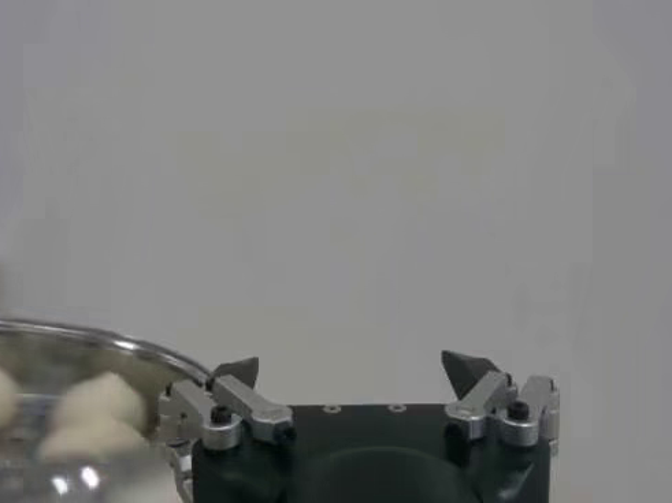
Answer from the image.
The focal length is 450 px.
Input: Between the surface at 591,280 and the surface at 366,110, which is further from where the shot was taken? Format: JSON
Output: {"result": "surface at 366,110"}
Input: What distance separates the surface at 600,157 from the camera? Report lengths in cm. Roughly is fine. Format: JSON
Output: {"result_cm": 52}
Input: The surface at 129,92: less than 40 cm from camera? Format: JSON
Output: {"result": false}
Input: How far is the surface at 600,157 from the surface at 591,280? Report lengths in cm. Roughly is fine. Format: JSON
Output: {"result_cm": 14}
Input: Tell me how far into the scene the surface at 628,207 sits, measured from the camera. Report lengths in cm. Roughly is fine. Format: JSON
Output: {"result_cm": 50}
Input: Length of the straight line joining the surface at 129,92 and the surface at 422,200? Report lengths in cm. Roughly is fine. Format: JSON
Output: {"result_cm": 56}
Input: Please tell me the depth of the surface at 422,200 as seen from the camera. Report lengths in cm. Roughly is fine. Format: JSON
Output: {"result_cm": 58}
